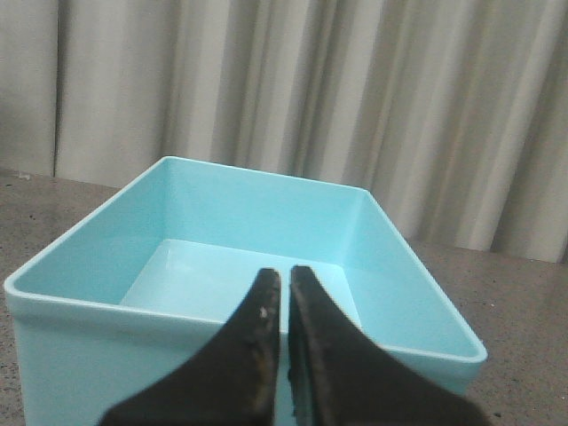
From this vantage point, how far off is pixel column 177, row 311 in millimeters? Reply in plain English.
Answer:
Pixel column 177, row 311 has a depth from the camera of 384 mm.
What's the range from the camera to pixel column 155, row 343 in millimeters? Reply in plain English.
Answer:
Pixel column 155, row 343 appears at a camera distance of 209 mm.
Okay, pixel column 165, row 345 versus pixel column 434, row 237: which one's closer to the camera? Reply in plain English.
Answer:
Between pixel column 165, row 345 and pixel column 434, row 237, the one closer to the camera is pixel column 165, row 345.
I need to know: is pixel column 96, row 313 over 300 mm from the camera? Return a boolean.
Answer:
false
depth of pixel column 540, row 367
In millimeters, please. Reply in plain English.
Answer:
Relative to the camera, pixel column 540, row 367 sits at a depth of 413 mm.
How much distance separates the camera from pixel column 508, row 251 in millimeters? Reply in plain English.
Answer:
As far as I can tell, pixel column 508, row 251 is 716 mm from the camera.
